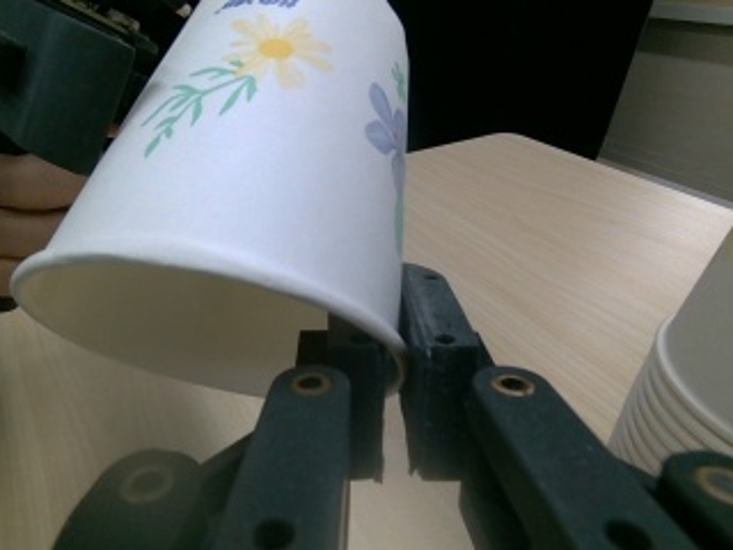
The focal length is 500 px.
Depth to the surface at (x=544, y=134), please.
Measured from the camera, the surface at (x=544, y=134) is 107.3 cm away.

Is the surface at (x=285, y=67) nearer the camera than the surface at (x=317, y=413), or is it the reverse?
Weighing the surface at (x=285, y=67) against the surface at (x=317, y=413) for camera distance, the nearer is the surface at (x=317, y=413).

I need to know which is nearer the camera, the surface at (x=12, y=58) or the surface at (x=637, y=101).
The nearer to the camera, of the surface at (x=12, y=58) and the surface at (x=637, y=101), is the surface at (x=12, y=58).

